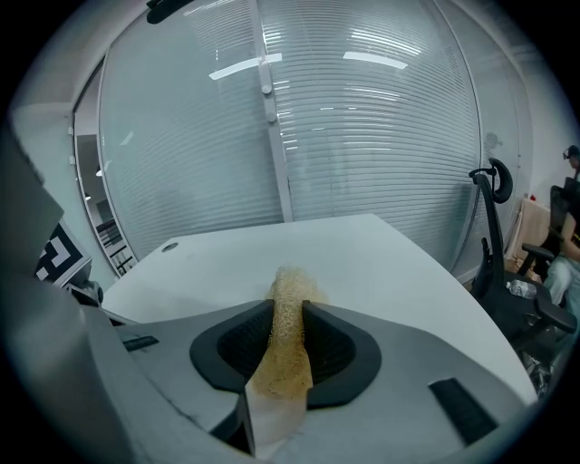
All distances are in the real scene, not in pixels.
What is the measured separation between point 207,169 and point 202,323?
1.705 ft

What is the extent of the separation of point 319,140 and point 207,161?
1.271 feet

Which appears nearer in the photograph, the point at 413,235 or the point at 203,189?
the point at 203,189

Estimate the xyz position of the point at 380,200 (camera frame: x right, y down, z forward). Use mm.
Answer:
(336, -115, 451)

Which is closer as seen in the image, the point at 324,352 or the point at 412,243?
the point at 324,352

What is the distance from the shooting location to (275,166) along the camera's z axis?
0.392 meters

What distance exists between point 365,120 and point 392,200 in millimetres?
304

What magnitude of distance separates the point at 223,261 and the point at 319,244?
0.214 m

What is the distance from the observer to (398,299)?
5.47 inches

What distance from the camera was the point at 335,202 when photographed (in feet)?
1.529

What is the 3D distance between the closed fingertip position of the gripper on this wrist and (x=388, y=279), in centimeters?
16.8

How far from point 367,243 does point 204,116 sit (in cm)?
62.5

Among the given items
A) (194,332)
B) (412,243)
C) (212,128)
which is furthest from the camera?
(212,128)

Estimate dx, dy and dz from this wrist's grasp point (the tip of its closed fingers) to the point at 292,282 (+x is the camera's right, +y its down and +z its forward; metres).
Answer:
(0.008, -0.007, 0.011)

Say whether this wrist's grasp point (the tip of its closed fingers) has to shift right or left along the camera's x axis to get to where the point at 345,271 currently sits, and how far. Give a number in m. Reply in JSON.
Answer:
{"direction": "right", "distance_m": 0.096}

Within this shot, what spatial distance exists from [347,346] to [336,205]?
0.467 meters

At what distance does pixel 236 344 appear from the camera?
56mm

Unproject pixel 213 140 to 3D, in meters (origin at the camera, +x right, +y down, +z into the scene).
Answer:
(-0.263, -0.312, 0.377)

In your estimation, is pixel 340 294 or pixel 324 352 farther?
pixel 340 294

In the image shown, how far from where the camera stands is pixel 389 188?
0.427m

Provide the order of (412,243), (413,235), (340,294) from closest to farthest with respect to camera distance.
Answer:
1. (340,294)
2. (412,243)
3. (413,235)

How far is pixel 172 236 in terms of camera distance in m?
0.549

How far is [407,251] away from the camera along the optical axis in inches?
8.41

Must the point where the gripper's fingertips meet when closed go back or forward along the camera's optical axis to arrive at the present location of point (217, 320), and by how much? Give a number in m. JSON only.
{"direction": "back", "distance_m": 0.042}

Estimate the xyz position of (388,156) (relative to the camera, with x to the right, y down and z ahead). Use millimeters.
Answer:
(340, -261, 379)

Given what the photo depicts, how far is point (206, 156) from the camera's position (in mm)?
401

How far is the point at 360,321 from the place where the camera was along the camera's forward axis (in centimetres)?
6.6
